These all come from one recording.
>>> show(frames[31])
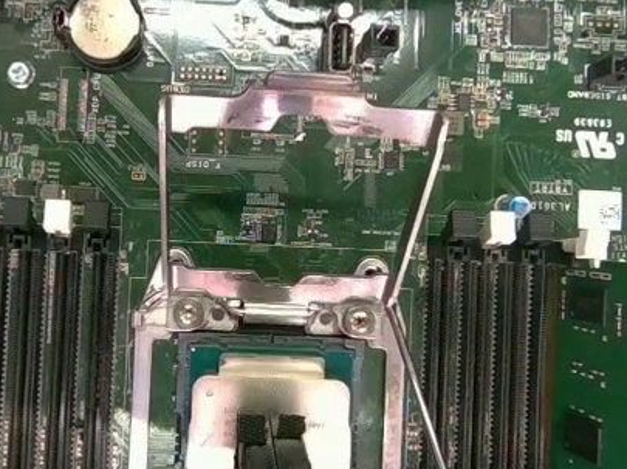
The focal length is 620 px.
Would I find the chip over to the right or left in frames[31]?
Right.
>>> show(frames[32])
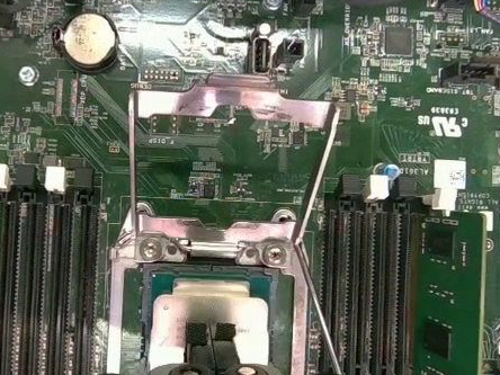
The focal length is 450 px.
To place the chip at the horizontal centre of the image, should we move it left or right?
Left.
